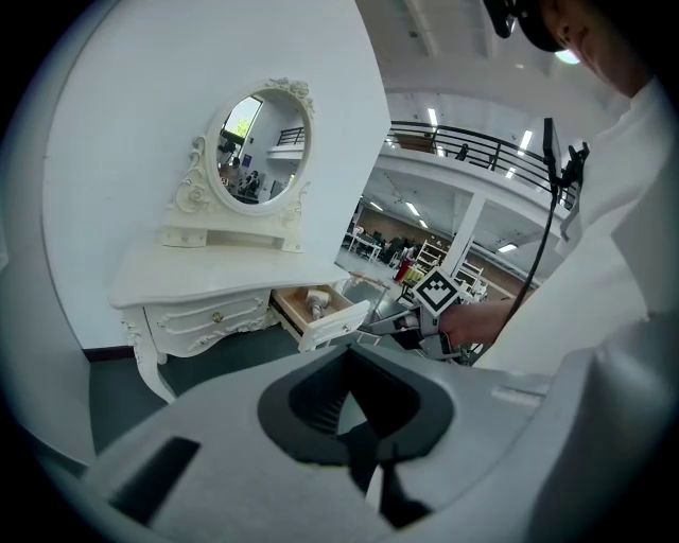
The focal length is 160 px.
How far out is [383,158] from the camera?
3408mm

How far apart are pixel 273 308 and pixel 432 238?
636.9 cm

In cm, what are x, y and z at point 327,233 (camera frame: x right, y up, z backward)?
(-13.7, 30.8, -130.0)

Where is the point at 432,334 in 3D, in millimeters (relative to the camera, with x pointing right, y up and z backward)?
(157, -113, -253)

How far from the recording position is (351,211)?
141.6 centimetres

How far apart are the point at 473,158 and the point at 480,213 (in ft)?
5.669

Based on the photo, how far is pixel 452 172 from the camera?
2519mm

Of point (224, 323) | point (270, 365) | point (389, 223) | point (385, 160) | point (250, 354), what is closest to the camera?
point (270, 365)

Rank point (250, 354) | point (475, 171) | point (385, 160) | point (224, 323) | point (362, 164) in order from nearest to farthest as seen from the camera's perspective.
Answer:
point (224, 323)
point (250, 354)
point (362, 164)
point (475, 171)
point (385, 160)

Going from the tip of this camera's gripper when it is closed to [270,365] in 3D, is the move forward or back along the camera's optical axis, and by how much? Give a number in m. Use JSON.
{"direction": "back", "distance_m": 0.033}

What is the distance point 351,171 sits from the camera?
45.60 inches

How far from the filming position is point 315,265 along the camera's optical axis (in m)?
0.915

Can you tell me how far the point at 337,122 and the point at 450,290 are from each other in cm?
118.3

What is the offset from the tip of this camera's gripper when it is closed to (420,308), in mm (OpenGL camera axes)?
(127, -12, -152)

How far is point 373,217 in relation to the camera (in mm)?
6106

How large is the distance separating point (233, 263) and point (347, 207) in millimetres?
1053

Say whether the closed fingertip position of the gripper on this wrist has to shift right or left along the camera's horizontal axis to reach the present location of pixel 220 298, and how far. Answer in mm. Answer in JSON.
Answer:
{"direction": "left", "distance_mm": 383}

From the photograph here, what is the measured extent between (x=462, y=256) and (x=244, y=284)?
3154mm

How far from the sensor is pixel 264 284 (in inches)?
21.01

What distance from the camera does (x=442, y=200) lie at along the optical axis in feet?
12.347

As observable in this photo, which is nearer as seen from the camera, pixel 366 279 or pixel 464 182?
pixel 366 279

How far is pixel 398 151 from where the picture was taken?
10.165 ft

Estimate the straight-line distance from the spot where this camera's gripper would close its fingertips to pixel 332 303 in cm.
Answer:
74.0

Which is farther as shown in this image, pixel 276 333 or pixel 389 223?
pixel 389 223

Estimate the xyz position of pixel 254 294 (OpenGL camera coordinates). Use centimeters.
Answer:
(-31.9, -8.3, -52.3)

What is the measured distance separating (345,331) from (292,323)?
0.819ft
